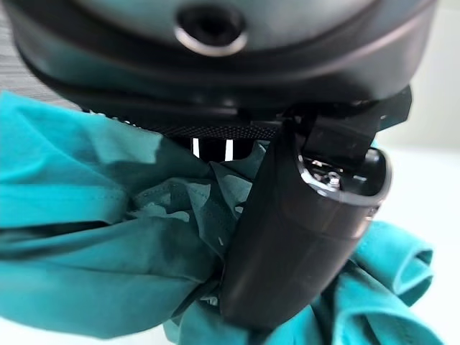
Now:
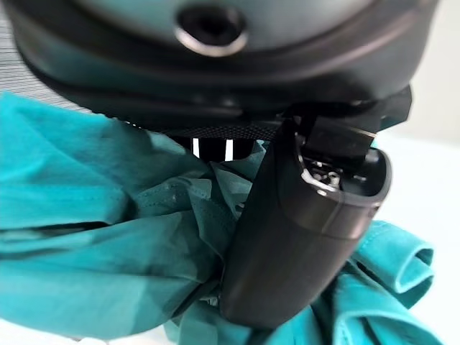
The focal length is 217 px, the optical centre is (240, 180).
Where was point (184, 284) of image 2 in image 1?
moved
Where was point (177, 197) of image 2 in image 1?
moved
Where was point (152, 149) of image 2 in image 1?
moved
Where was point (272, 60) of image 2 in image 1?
on the gripper
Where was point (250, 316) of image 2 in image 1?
moved
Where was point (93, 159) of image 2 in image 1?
moved
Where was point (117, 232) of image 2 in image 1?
moved
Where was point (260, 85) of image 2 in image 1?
on the gripper
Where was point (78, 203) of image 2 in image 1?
moved
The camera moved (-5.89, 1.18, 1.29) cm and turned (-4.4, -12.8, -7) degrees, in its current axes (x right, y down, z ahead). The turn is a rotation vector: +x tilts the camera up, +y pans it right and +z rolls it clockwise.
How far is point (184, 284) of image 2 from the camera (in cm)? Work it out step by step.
In image 1: it moved, so can't triangulate
Estimated depth ~ 7.7 cm
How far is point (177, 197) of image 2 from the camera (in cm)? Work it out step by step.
In image 1: it moved, so can't triangulate
Estimated depth ~ 8.3 cm
